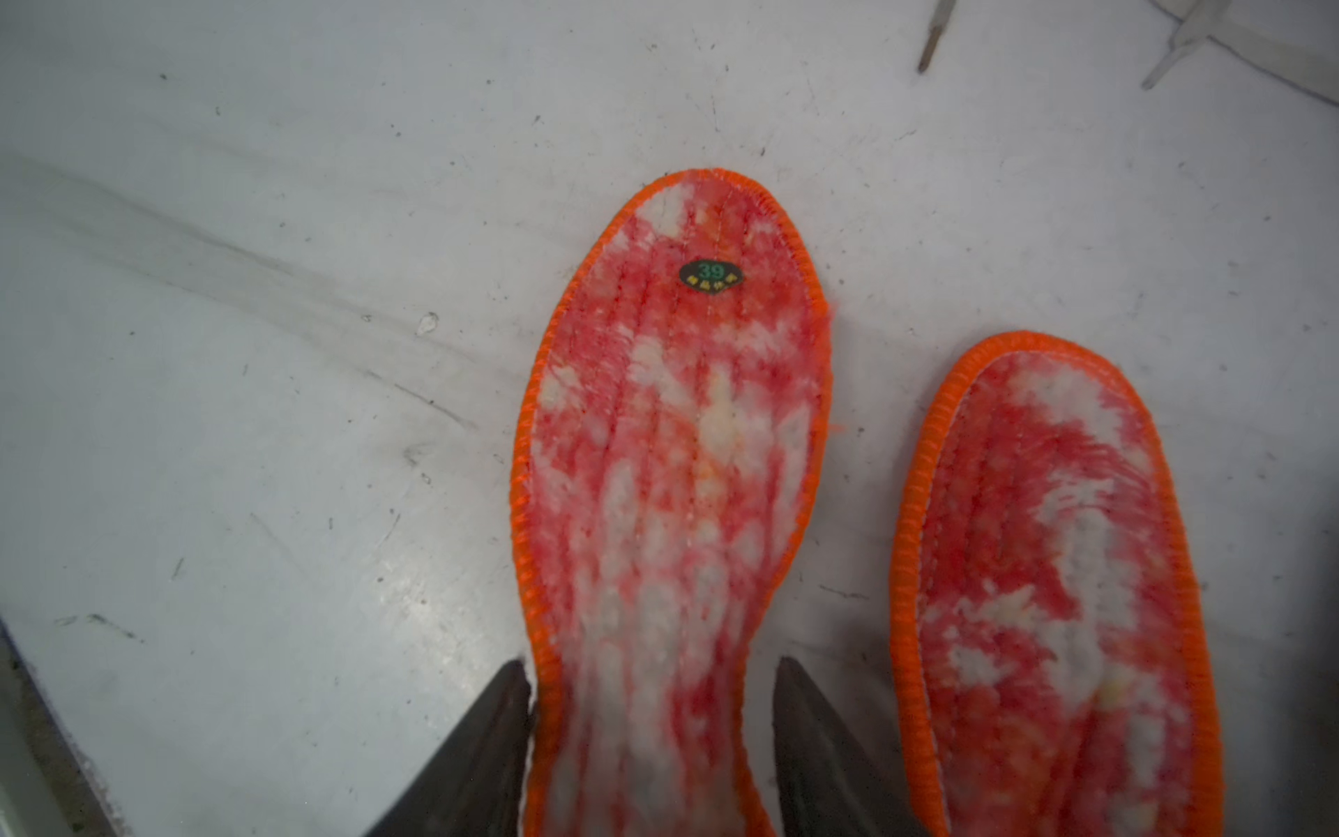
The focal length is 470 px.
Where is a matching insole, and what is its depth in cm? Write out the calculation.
Pixel: (1050, 565)
Endpoints: (893, 610), (1193, 574)
Size in the image = √((1193 - 893)² + (610 - 574)²) = 302 px
Real size ≈ 7.6 cm
Depth = focal length × real size / size in the image = 470 × 7.6 / 302 = 11.8 cm
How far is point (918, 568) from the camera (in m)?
0.116
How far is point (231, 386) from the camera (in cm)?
14.4
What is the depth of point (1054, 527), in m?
0.119
